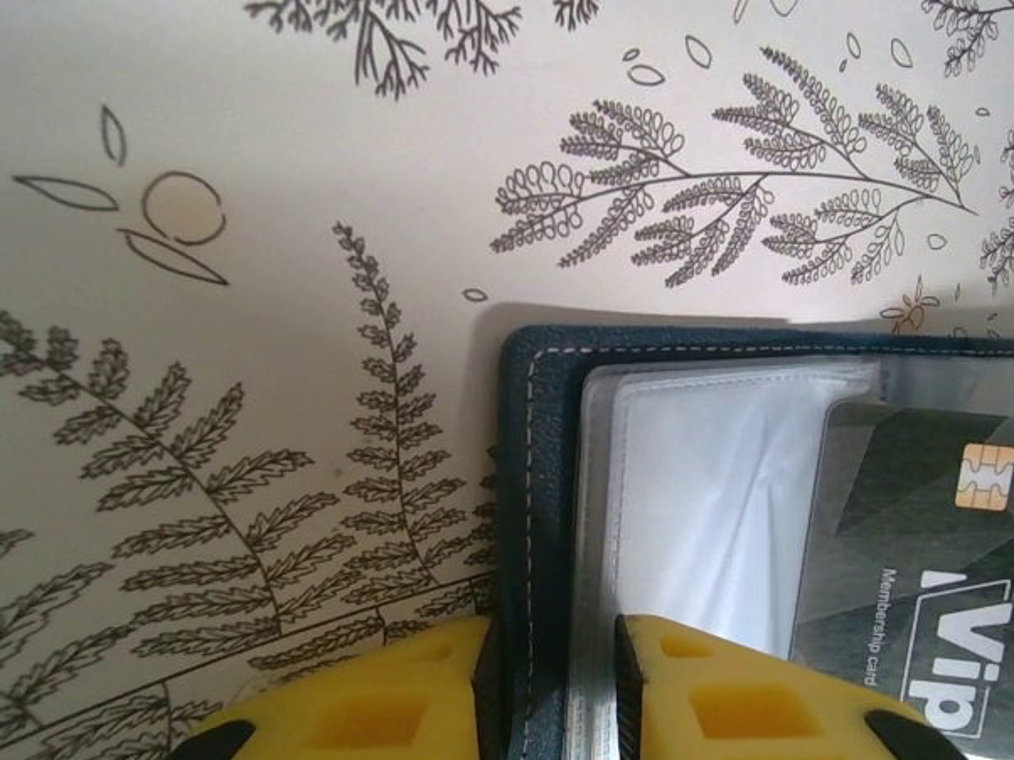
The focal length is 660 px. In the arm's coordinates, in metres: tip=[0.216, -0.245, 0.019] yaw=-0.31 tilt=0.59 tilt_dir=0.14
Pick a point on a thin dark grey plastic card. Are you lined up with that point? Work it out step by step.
Thin dark grey plastic card: pixel (935, 540)
Spot straight below the gripper: (557, 645)
Gap right in the picture ≈ 0.070 m
Gap up in the picture ≈ 0.005 m
Picture right, in the arm's axes = (cos(yaw), sin(yaw)) = (cos(-0.31), sin(-0.31)) = (0.952, -0.305)
Picture up, in the arm's axes = (-sin(yaw), cos(yaw)) = (0.305, 0.952)
Move = gap right × picture right + gap up × picture up = 0.070 × (0.952, -0.305) + 0.005 × (0.305, 0.952) = (0.068, -0.017) m
Goal = tip + move = (0.216, -0.245) + (0.068, -0.017) = (0.284, -0.262) m
Length of the move = √(0.068² + (-0.017)²) = 0.070 m
Lined up (within 0.02 m)? 0.070 ≥ 0.02, so no
